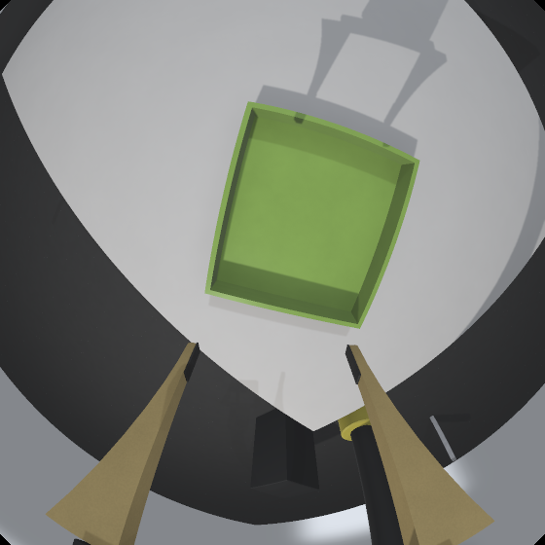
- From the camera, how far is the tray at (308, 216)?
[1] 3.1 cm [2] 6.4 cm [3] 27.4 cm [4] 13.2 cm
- [3]
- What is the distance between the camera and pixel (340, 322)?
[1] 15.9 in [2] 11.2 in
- [2]
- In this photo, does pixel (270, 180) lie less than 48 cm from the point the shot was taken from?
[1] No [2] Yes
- [2]
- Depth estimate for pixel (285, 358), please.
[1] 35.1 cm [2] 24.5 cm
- [1]
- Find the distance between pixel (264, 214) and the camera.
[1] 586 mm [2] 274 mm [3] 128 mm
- [2]
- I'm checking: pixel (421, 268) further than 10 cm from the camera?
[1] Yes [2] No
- [1]
